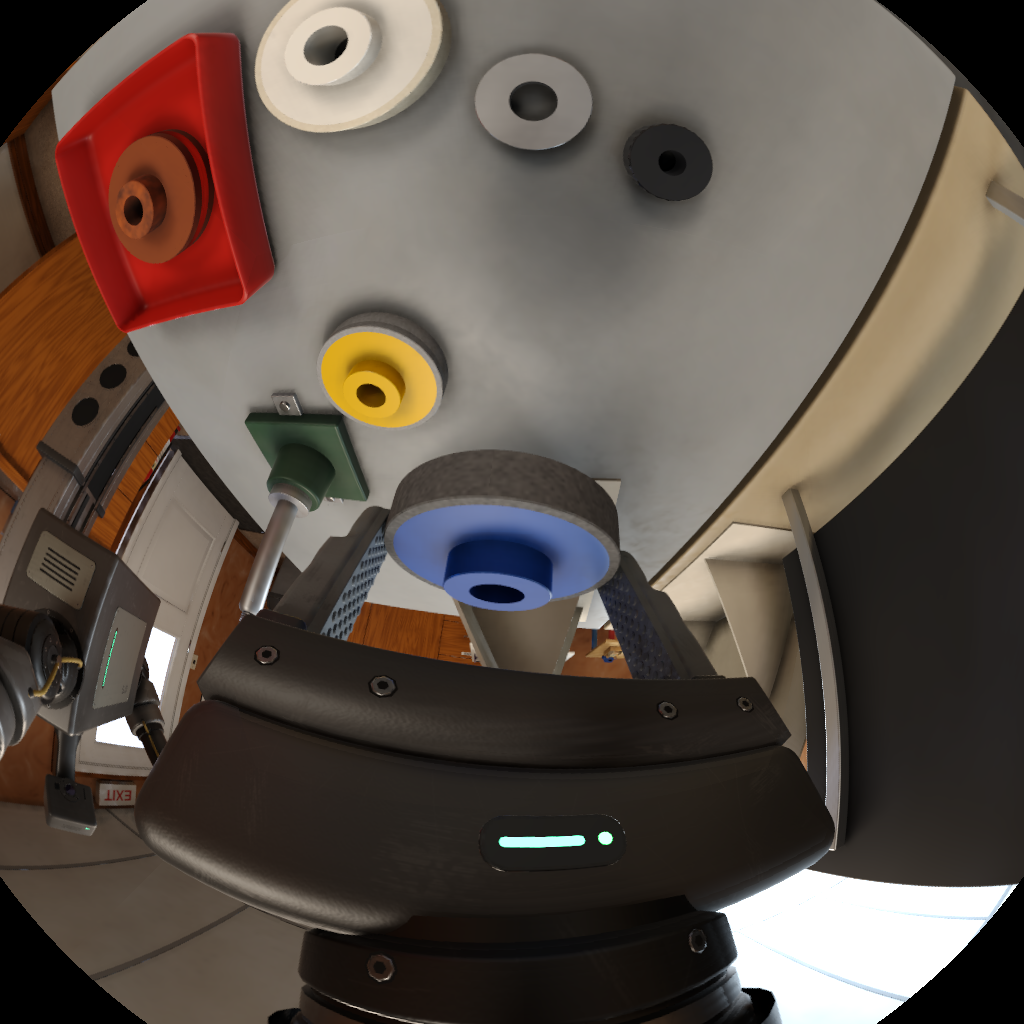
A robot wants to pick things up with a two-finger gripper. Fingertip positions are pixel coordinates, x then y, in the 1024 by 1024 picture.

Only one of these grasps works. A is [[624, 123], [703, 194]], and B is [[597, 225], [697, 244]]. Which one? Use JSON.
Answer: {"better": "A", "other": "misses"}

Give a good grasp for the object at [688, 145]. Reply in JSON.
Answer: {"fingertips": [[648, 213], [678, 106]]}

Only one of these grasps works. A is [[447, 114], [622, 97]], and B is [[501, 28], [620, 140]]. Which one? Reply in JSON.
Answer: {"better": "A", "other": "blocked"}

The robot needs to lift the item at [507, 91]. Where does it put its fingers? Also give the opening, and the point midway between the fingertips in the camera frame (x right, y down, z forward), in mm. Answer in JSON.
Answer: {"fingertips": [[461, 131], [611, 80]], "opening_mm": 72, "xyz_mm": [10, -178, 94]}

